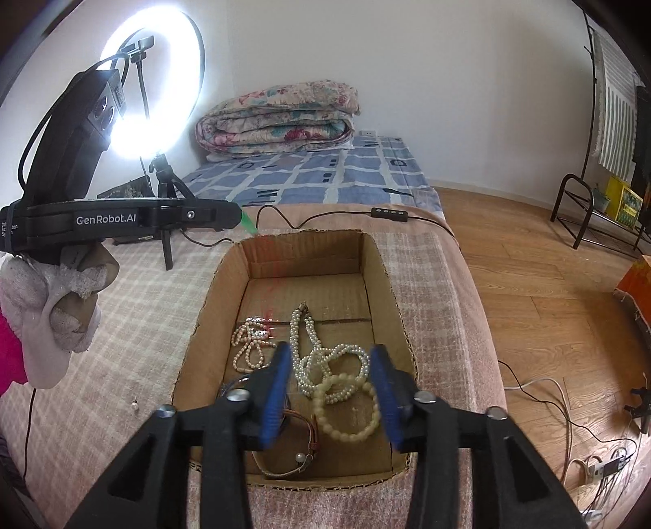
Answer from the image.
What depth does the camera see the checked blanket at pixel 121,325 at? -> 28.1 centimetres
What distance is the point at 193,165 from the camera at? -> 100.9 centimetres
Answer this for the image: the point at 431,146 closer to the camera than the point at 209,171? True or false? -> false
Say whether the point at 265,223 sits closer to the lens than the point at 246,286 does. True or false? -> false
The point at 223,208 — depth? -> 14.8 centimetres
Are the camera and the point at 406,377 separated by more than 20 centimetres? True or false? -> false
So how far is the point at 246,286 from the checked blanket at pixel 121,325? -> 21.7 centimetres
